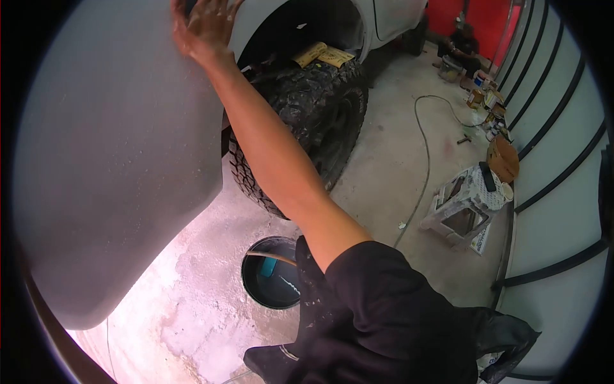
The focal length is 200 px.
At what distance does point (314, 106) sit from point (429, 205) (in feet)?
3.638

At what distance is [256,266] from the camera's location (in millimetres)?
898

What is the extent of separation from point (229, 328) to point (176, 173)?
108.2cm

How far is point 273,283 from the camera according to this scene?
0.915 metres

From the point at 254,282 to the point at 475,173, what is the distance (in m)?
1.260

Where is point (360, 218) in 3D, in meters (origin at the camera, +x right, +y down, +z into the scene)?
(0.301, 0.141, 1.223)

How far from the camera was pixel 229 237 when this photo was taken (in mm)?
1185

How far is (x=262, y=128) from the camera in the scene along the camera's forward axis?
23.0 centimetres

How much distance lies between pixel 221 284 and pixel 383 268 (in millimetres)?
1172

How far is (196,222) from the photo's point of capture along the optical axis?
4.015 ft

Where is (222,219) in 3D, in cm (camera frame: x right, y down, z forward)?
(-61.4, 15.9, 123.8)

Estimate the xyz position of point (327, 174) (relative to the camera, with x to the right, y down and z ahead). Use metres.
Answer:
(0.086, -0.122, 1.129)

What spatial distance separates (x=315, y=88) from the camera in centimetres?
52.1

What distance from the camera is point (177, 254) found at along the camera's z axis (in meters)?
1.133

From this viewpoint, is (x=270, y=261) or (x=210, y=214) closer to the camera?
(x=270, y=261)

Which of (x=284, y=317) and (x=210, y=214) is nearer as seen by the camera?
(x=284, y=317)

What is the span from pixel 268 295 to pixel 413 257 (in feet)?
2.632

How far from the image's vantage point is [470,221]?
109.5 centimetres

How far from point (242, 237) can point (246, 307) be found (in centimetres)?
44.6

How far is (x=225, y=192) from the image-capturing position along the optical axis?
1305 millimetres
